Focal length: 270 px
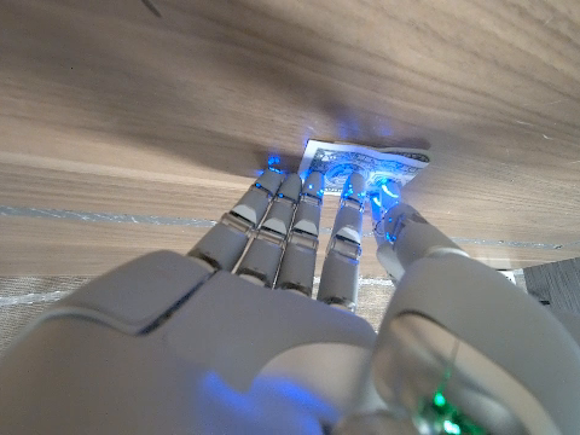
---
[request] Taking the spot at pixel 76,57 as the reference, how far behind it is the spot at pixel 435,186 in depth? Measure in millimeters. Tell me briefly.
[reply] That's about 100 millimeters.
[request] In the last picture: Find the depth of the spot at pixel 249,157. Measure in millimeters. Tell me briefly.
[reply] It's about 173 millimeters away.
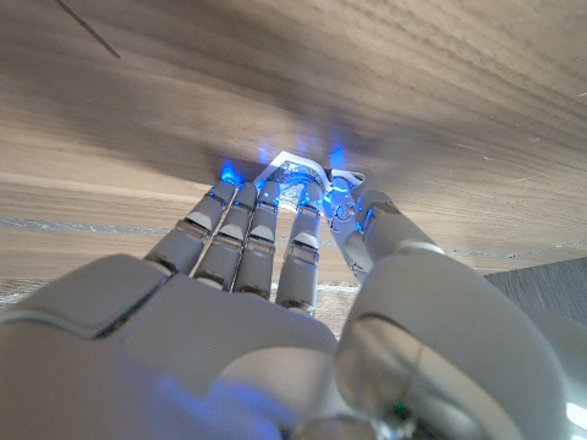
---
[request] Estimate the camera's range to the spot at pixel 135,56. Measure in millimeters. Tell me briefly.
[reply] About 100 millimeters.
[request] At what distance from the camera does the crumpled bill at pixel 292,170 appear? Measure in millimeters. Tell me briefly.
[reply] Approximately 164 millimeters.
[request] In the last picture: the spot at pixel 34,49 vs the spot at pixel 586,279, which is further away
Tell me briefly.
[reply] The spot at pixel 586,279 is the farther one.
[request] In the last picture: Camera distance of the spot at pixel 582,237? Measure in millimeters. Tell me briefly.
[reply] Close to 432 millimeters.
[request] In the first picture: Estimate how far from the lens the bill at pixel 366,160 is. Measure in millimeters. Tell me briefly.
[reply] The camera is 167 millimeters from the bill at pixel 366,160.
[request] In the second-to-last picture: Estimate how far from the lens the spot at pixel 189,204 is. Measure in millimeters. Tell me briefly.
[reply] Its depth is about 229 millimeters.
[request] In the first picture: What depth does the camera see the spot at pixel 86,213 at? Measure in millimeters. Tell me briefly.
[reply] The depth is 240 millimeters.
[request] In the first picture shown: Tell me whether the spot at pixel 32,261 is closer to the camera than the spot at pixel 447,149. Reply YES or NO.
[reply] NO
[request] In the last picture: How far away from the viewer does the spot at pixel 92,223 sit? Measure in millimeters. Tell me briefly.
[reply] That's 228 millimeters.
